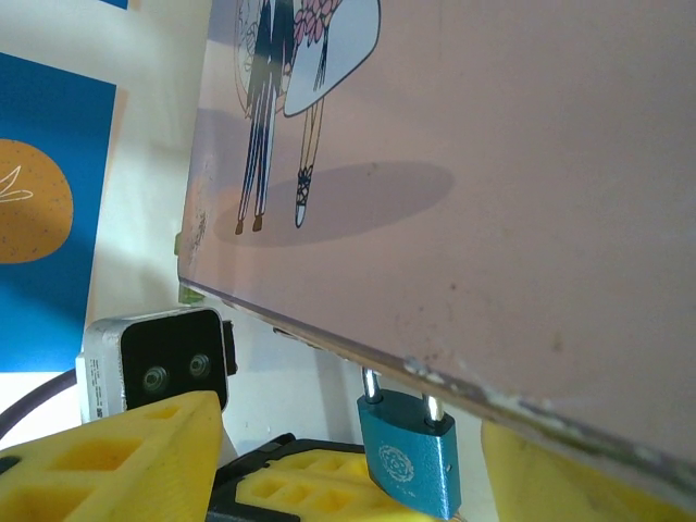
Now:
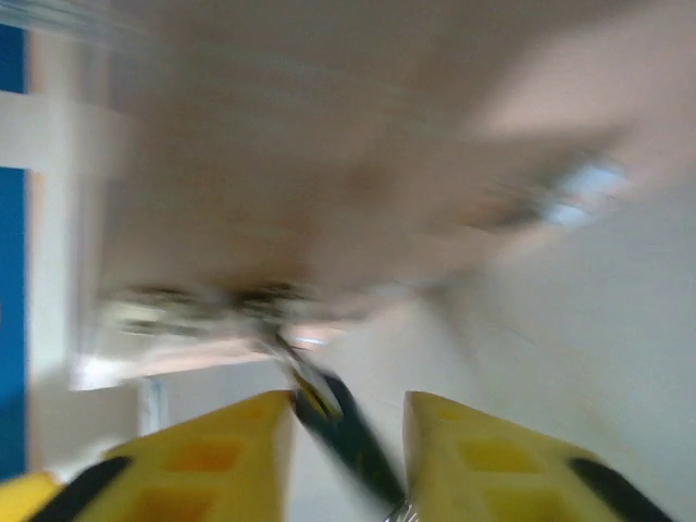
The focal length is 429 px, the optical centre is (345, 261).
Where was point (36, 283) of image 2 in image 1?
[109, 196]
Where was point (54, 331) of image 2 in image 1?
[119, 243]
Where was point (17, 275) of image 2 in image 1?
[94, 186]
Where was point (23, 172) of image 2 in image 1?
[112, 88]
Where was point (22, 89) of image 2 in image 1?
[123, 4]
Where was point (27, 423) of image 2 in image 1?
[86, 320]
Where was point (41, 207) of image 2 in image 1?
[124, 125]
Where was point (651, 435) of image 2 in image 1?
out of view
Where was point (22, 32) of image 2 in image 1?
out of view
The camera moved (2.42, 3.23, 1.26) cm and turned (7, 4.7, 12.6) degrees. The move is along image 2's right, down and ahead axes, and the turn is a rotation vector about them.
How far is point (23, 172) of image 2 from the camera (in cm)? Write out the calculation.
In image 1: (112, 88)
Lens distortion: small
With the camera's turn undone = (112, 88) rotated by (-7, -4.7, -12.6) degrees = (46, 197)
Parallax in y = 197 - 172 = 25 px
Pixels from centre = 197 - 261 = -64 px
Depth = (focal length × move down - pixels from centre × move ahead) / parallax = (429 × 3.23 - (-64) × 1.26) / 25 = (1385.67 - (-80.64)) / 25 = 1466.31 / 25 = 58.7 cm
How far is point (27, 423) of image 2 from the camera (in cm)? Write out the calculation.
In image 1: (86, 320)
Lens distortion: small
With the camera's turn undone = (86, 320) rotated by (-7, -4.7, -12.6) degrees = (53, 444)
Parallax in x = 53 - 27 = 26 px
Pixels from centre = 53 - 345 = -292 px
Depth = (focal length × move right - pixels from centre × move ahead) / parallax = (429 × 2.42 - (-292) × 1.26) / 26 = (1038.18 - (-367.92)) / 26 = 1406.1 / 26 = 54.1 cm
